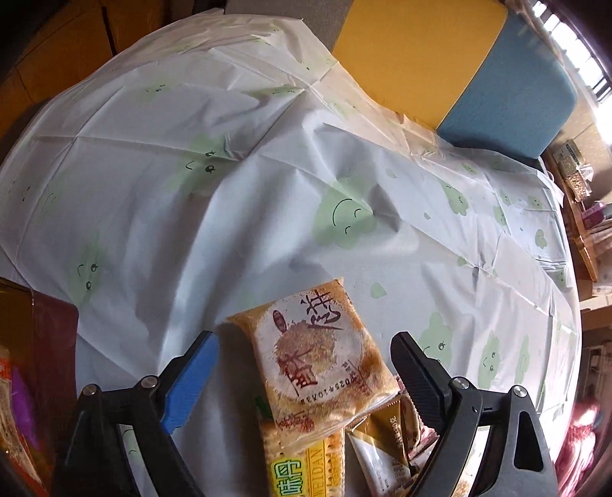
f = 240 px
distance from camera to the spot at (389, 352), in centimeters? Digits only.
15.2
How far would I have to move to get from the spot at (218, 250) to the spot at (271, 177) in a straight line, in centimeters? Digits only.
6.0
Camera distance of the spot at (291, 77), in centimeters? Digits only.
23.1
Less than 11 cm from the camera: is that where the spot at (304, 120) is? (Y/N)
N
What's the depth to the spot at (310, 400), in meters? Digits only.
0.103
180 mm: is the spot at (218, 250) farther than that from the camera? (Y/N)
N
